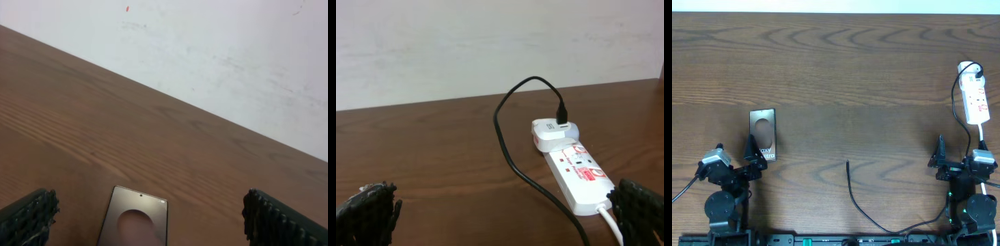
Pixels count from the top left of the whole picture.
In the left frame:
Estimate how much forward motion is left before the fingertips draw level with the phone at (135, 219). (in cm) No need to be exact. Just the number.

12

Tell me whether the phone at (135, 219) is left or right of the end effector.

left

